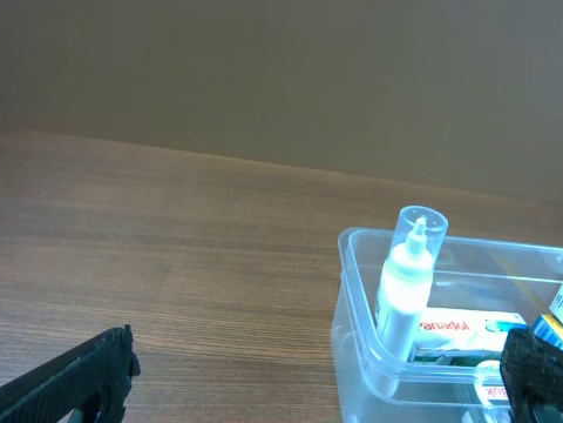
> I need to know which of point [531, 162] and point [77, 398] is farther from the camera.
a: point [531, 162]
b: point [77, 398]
a
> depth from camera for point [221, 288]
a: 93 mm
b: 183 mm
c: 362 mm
c
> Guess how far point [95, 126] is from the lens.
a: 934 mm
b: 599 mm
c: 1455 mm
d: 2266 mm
b
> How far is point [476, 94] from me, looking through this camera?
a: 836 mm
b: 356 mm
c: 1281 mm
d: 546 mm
d
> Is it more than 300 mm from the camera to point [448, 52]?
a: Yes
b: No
a
